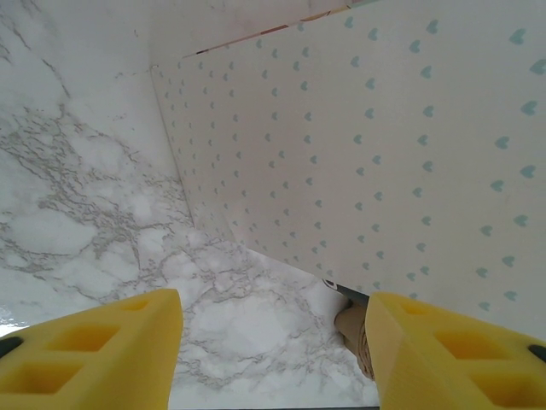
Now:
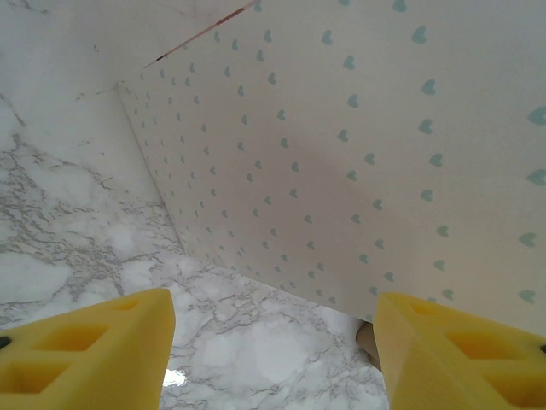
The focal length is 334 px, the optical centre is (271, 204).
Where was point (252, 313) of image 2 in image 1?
[246, 288]
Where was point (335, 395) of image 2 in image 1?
[310, 371]
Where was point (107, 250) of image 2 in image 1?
[128, 216]
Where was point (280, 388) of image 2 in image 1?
[263, 358]
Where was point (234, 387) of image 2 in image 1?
[224, 352]
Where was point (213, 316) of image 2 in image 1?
[213, 286]
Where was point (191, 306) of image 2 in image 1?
[195, 274]
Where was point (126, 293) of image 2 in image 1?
[141, 256]
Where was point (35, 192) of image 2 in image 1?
[73, 158]
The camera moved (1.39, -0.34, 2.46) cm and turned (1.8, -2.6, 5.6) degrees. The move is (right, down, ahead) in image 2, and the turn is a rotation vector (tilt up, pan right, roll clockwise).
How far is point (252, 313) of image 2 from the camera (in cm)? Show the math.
Match in image 1: (246, 288)
Lens distortion: small
Corrected for the turn = (246, 288) rotated by (-1.8, 2.6, -5.6) degrees = (270, 300)
Disparity in x = 270 - 252 = 18 px
Pixels from centre = 270 - 271 = -1 px
Depth = (focal length * move right - pixels from centre * move ahead) / disparity = (334 * 1.39 - (-1) * 2.46) / 18 = (464.26 - (-2.46)) / 18 = 466.72 / 18 = 25.9 cm
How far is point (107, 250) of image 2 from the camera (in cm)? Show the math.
Match in image 1: (128, 216)
Lens distortion: small
Corrected for the turn = (128, 216) rotated by (-1.8, 2.6, -5.6) degrees = (148, 239)
Disparity in x = 148 - 107 = 41 px
Pixels from centre = 148 - 271 = -123 px
Depth = (focal length * move right - pixels from centre * move ahead) / disparity = (334 * 1.39 - (-123) * 2.46) / 41 = (464.26 - (-302.58)) / 41 = 766.84 / 41 = 18.7 cm
